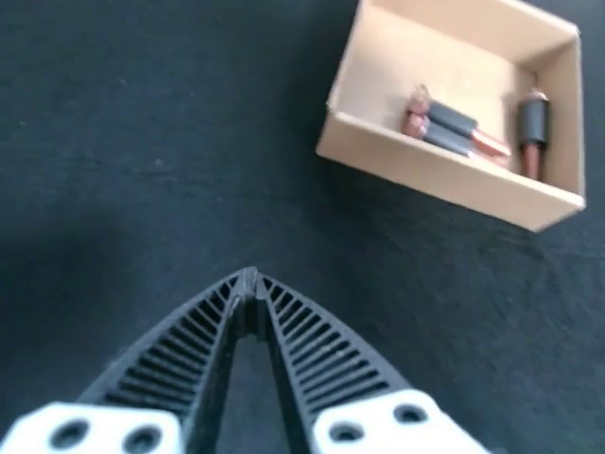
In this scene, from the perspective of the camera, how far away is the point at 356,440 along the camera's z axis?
73 millimetres

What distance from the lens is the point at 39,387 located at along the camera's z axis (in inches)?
7.33

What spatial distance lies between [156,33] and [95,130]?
8.6 centimetres

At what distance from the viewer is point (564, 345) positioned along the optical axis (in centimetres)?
23.9

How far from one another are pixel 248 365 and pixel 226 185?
0.100 m

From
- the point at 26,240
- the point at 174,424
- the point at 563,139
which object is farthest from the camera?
the point at 563,139

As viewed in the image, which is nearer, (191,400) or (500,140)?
(191,400)

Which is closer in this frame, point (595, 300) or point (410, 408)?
point (410, 408)

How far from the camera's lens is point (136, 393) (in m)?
0.082

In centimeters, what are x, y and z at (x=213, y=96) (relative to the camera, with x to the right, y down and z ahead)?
(-5.0, -7.9, 27.5)

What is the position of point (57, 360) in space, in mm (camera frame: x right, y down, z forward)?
(-105, 62, 192)

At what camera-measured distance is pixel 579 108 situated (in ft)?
0.915

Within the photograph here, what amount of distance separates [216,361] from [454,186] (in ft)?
0.668

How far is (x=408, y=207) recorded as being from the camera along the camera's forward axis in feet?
0.863

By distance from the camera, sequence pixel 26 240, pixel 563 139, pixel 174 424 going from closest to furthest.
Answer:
pixel 174 424, pixel 26 240, pixel 563 139

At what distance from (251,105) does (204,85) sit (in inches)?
1.30

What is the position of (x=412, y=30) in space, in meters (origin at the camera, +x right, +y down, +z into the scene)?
(0.088, -0.138, 0.314)

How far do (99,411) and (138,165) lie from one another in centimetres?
19.0

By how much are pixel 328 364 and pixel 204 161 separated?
184 mm

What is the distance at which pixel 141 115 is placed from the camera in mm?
259

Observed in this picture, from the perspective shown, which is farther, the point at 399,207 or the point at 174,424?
the point at 399,207

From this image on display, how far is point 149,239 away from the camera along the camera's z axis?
0.225 metres

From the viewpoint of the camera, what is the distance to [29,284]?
0.205m
